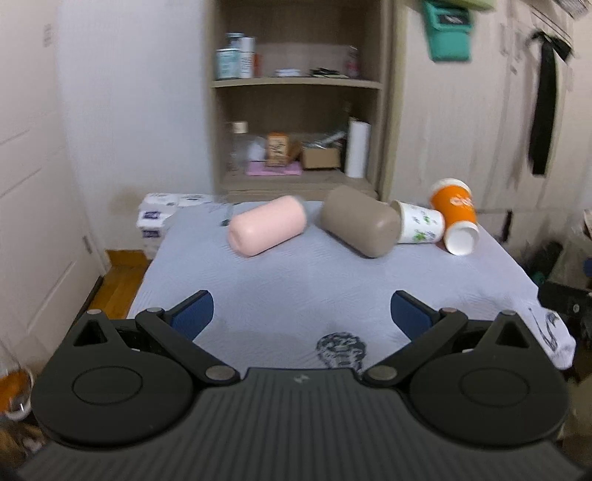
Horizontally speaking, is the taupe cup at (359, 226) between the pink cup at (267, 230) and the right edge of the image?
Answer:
Yes.
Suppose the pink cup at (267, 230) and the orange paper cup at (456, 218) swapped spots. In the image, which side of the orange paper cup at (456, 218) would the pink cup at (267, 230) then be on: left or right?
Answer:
Right.
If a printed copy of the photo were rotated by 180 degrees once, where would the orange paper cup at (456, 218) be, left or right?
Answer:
Left.
